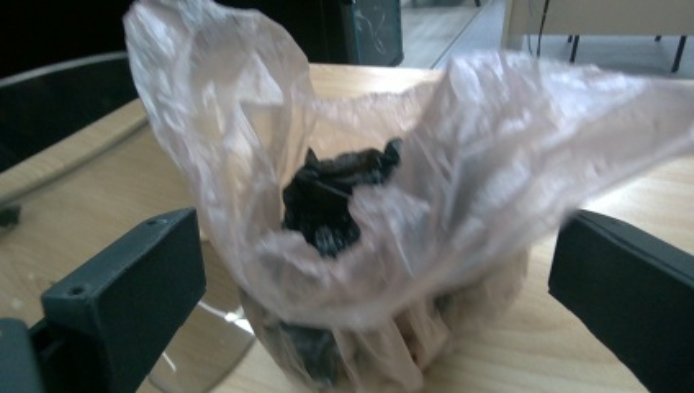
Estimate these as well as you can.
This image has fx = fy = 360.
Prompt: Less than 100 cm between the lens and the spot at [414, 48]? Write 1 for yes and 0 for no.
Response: 0

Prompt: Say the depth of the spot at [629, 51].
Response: about 188.4 cm

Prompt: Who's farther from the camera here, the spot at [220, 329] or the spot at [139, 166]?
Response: the spot at [139, 166]

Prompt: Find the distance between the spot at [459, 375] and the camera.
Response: about 19.3 cm

